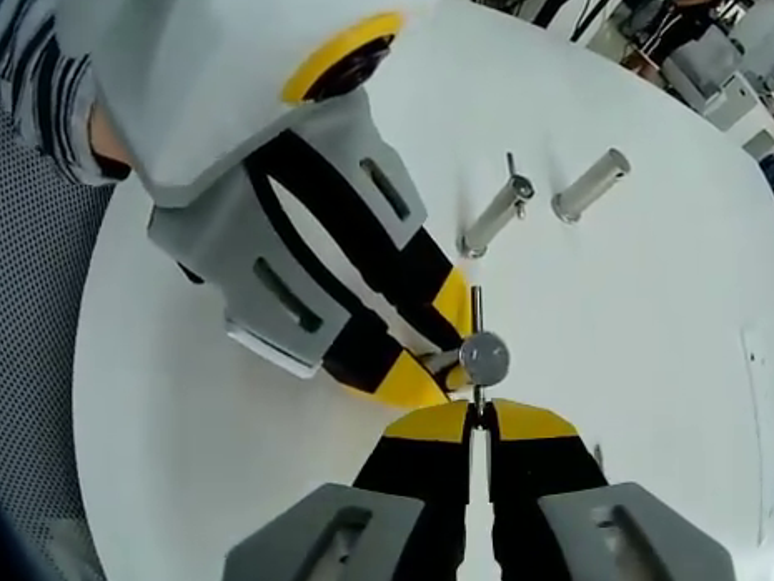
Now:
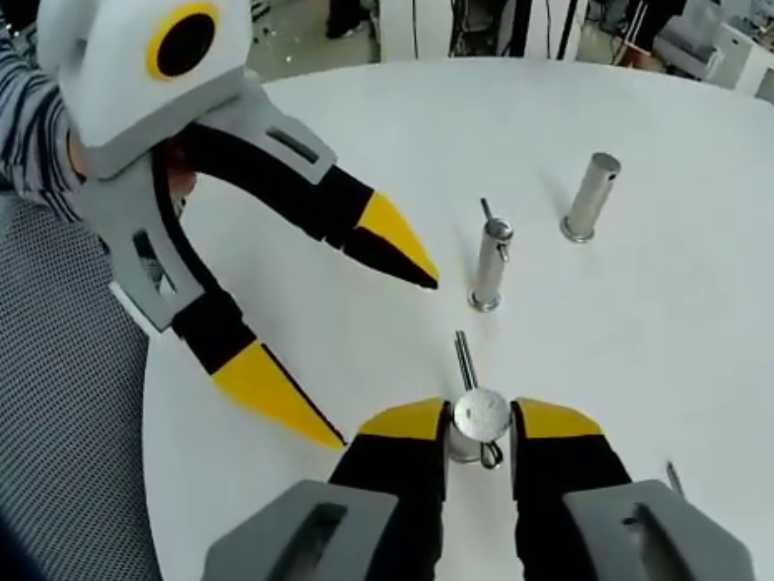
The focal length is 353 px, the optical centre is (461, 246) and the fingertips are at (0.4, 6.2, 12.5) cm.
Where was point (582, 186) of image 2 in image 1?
[587, 173]
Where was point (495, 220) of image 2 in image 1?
[519, 177]
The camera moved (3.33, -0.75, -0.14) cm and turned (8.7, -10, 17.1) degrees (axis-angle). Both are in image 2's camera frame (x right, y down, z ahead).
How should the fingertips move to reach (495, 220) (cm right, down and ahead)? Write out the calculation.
In image 1: (519, 177)
Lens distortion: small
Corrected for the turn = (519, 177) rotated by (-8.7, 10, -17.1) degrees = (566, 206)
Parallax in x = 566 - 495 = 71 px
Pixels from centre = 566 - 461 = 105 px
Depth = (focal length × move right - pixels from centre × move ahead) / parallax = (353 × 3.33 - 105 × (-0.14)) / 71 = (1175.49 - (-14.7)) / 71 = 1190.19 / 71 = 16.8 cm
Right of the camera = (x - centre x) × depth / focal length = (495 - 461) × 16.8 / 353 = 1.6 cm
Down from the camera = (y - centre y) × depth / focal length = (220 - 246) × 16.8 / 353 = -1.2 cm
From the fingertips = (right, down, depth) - fingertips = (1.6, -1.2, 16.8) - (0.4, 6.2, 12.5) = (1.2, -7.4, 4.3) cm
Would the fingertips close on that exact spot? no
